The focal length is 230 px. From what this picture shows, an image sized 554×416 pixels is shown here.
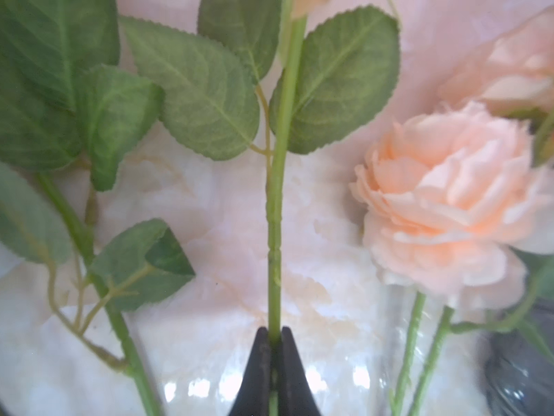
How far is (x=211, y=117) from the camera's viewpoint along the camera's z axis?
82mm

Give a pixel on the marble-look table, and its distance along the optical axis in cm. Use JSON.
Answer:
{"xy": [200, 234], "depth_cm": 10.3}

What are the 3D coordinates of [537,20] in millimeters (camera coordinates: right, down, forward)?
(84, -57, 77)

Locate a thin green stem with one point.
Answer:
(277, 216)

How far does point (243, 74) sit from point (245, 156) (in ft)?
0.10

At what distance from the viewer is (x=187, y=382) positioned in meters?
0.11

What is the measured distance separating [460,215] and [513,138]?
2.4 cm

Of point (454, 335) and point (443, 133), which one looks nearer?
point (443, 133)

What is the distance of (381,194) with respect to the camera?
8.4cm

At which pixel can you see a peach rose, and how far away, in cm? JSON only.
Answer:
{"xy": [453, 209], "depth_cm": 7.0}

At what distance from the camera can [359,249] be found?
4.52 inches

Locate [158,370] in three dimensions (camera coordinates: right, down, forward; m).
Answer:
(-0.053, 0.068, 0.104)

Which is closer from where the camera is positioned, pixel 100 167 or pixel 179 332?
pixel 100 167

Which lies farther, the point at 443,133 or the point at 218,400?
the point at 218,400

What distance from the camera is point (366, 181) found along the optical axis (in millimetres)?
94

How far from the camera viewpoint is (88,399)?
0.328ft

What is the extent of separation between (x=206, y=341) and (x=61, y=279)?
65mm

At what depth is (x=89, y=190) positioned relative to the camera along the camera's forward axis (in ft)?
0.31

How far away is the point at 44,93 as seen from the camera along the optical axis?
0.246ft

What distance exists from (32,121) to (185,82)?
0.05 metres
